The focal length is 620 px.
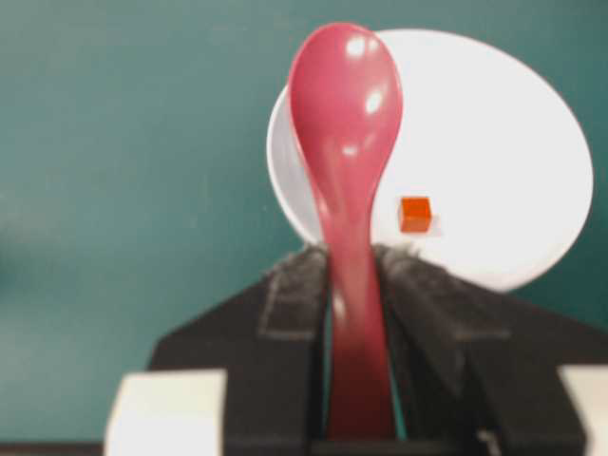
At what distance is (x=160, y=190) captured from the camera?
35.3 cm

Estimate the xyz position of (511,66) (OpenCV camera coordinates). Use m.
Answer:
(0.111, -0.089, 0.324)

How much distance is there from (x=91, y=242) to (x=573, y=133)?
0.834 feet

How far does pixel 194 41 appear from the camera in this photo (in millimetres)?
415

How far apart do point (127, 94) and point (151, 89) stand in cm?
1.5

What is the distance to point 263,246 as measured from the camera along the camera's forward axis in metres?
0.338

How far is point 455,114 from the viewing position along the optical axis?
1.150ft

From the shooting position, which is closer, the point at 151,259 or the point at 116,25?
the point at 151,259

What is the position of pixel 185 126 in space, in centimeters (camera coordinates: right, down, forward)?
(-7.0, -6.7, 37.7)

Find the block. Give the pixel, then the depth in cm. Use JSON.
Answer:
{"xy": [414, 215], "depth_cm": 32.3}

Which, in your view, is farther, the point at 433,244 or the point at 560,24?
the point at 560,24

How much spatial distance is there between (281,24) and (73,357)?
10.27 inches

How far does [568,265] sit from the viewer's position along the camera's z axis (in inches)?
13.48

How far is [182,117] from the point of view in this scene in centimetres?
38.1

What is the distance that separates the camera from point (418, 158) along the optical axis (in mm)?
358

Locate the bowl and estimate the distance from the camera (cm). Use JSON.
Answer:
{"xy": [495, 142], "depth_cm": 34.1}

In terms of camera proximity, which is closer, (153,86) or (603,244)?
(603,244)

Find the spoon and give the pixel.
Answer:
(346,123)

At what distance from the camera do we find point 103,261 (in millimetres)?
328
